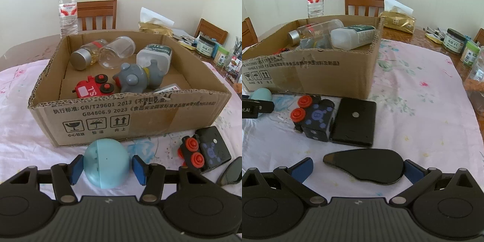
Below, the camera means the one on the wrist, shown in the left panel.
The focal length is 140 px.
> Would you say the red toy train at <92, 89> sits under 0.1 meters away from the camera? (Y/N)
N.
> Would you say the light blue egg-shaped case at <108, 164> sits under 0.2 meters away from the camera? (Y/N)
Y.
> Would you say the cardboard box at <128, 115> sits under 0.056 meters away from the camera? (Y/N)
N.
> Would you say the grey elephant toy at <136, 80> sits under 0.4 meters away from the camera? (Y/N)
Y.
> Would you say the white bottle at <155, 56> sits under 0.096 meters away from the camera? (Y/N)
N.
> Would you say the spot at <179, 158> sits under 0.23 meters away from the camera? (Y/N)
Y.
